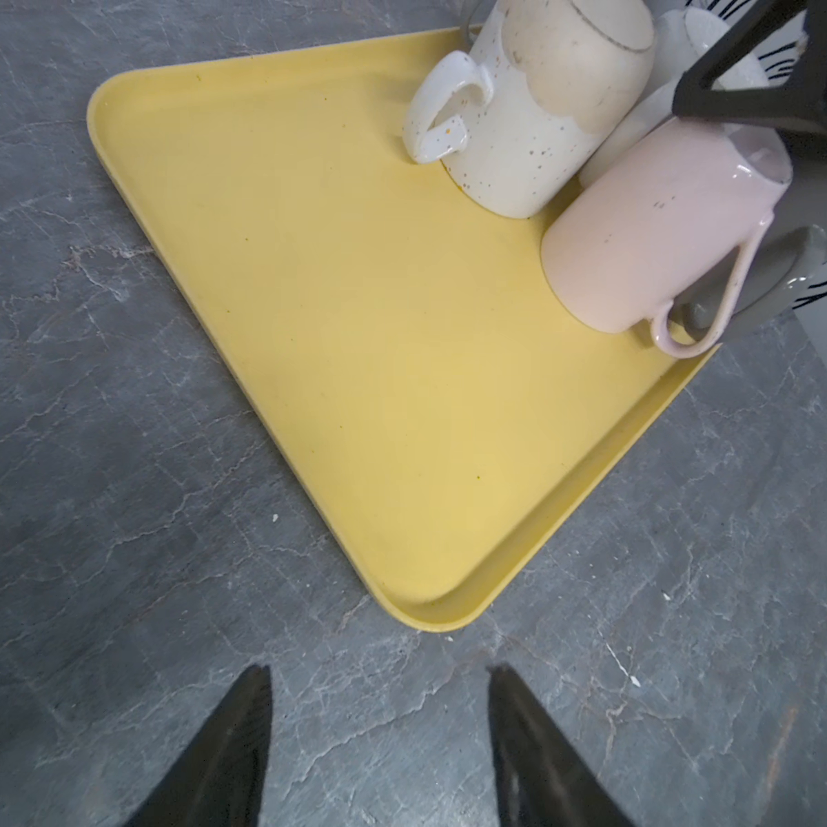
Seen from the wrist camera, should the robot steer its gripper right or left to retreat from the mug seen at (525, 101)? left
Which way should the gripper move sideways to back away from the mug, left or right, from the camera's view? left
